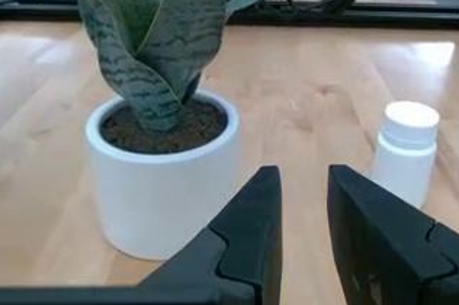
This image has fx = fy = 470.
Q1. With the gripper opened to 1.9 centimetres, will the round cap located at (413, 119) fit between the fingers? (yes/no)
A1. no

